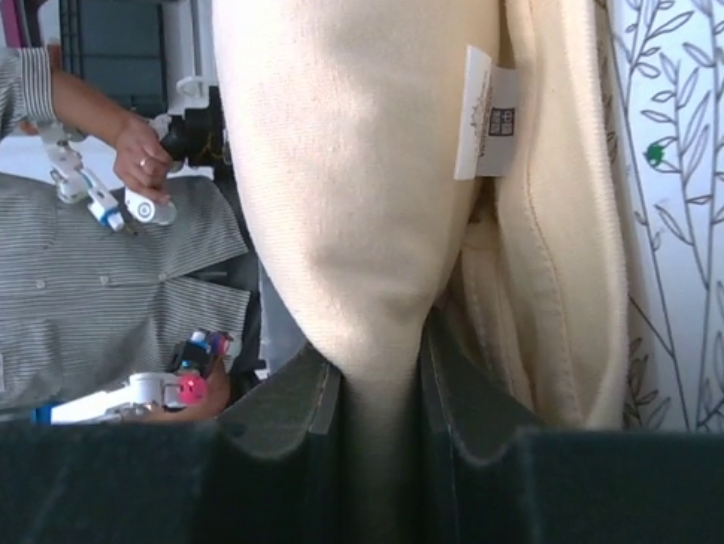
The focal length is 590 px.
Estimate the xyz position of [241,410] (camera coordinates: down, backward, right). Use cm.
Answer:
(2.0, -8.5, -1.7)

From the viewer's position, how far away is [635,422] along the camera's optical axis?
0.103 m

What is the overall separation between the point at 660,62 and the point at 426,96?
4.0 centimetres

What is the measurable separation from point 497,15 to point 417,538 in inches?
4.08

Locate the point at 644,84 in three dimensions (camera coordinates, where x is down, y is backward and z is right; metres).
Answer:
(-0.031, -0.092, 0.046)

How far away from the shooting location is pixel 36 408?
2.901 feet

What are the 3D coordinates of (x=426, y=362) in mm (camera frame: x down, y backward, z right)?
(16, -106, 12)

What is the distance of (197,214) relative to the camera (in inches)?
42.45

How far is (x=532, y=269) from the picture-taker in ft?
0.411

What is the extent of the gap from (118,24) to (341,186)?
7.737 feet

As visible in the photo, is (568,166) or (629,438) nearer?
(629,438)

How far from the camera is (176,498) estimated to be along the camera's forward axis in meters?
0.033

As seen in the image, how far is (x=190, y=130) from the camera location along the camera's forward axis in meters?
1.011

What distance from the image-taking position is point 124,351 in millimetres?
981

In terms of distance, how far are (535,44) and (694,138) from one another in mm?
46

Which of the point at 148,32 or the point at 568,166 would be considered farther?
the point at 148,32

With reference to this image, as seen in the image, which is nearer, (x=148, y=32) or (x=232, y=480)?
(x=232, y=480)

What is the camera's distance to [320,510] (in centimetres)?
6.3

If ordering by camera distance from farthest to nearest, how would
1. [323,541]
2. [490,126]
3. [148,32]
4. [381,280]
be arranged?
[148,32]
[490,126]
[381,280]
[323,541]

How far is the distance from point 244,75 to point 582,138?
0.066 meters

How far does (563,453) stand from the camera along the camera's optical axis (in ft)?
0.107

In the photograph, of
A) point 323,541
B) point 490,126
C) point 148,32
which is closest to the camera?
point 323,541

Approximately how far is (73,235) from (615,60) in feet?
3.278
